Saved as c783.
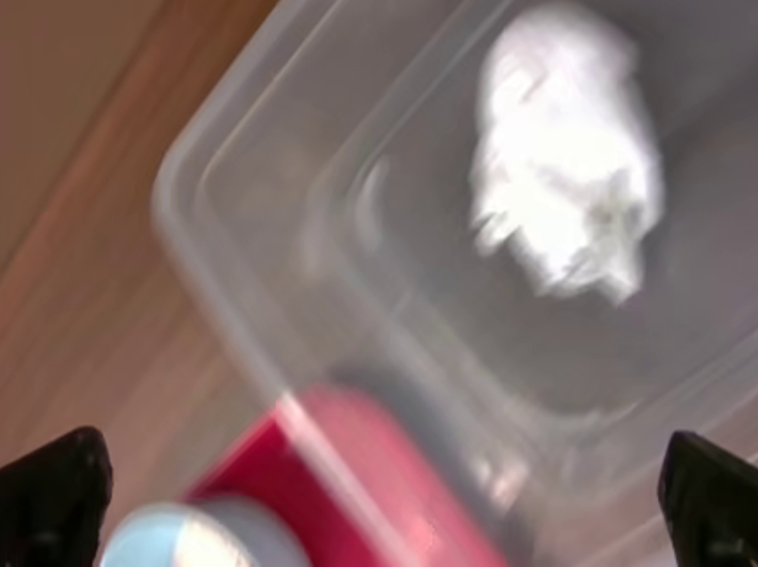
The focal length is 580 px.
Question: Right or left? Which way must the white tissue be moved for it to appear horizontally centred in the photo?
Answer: Left.

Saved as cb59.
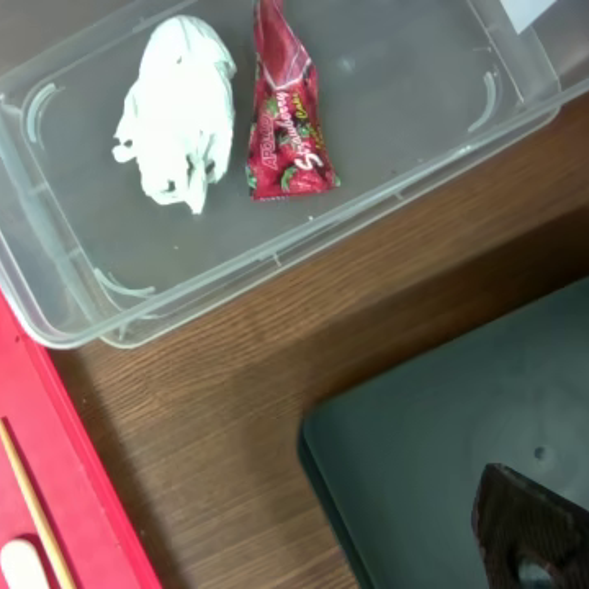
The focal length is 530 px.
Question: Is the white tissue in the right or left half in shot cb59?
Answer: Left.

